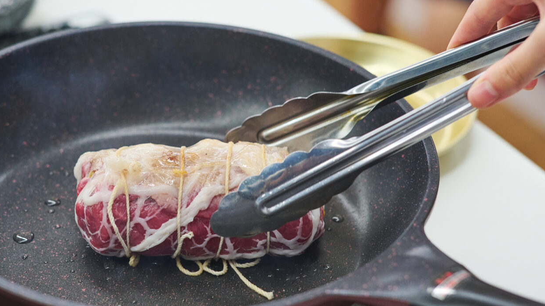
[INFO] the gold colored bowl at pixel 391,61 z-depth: 75.6 centimetres.
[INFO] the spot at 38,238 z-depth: 61.1 centimetres.
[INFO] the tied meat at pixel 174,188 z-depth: 59.7 centimetres.
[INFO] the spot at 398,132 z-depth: 52.4 centimetres.
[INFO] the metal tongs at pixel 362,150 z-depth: 52.0 centimetres.
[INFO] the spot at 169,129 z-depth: 69.9 centimetres.
